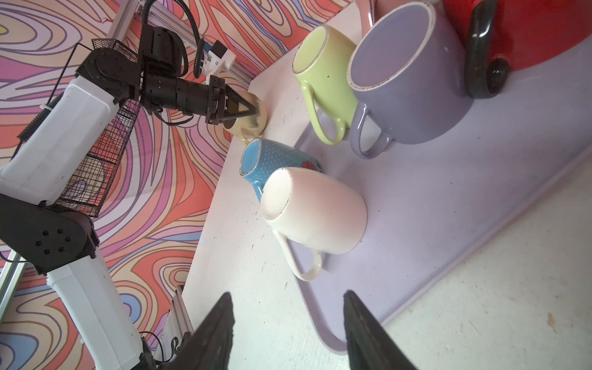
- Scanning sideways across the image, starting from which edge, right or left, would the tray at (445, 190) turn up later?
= left
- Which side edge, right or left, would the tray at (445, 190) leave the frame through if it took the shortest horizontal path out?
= right
